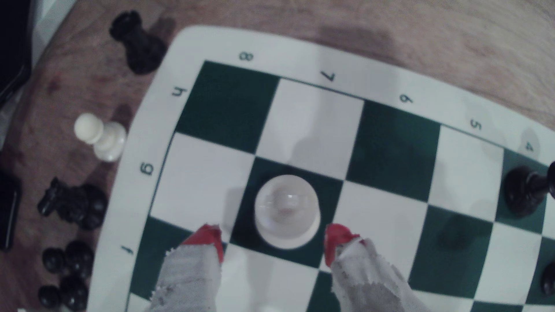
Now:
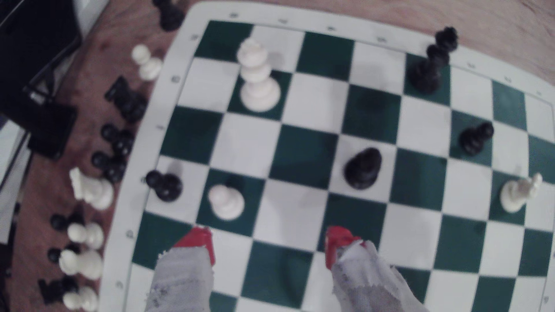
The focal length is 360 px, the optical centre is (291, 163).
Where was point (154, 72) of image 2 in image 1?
[115, 150]
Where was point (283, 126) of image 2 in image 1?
[320, 275]
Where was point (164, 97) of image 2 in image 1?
[131, 198]
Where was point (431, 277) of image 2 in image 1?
out of view
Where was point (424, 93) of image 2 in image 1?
[518, 215]
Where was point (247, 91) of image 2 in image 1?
[265, 223]
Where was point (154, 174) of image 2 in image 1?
out of view
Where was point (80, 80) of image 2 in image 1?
[24, 137]
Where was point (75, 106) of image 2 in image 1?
[18, 179]
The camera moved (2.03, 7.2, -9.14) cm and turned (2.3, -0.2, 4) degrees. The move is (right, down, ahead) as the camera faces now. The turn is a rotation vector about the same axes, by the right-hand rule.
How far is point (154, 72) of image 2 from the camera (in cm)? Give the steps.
Same point in image 1: (115, 150)
Lens distortion: too large to triangulate
Depth by eye ≈ 23.4 cm
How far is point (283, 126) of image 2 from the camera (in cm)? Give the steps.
Same point in image 1: (320, 275)
Lens distortion: too large to triangulate
Depth by eye ≈ 22.4 cm
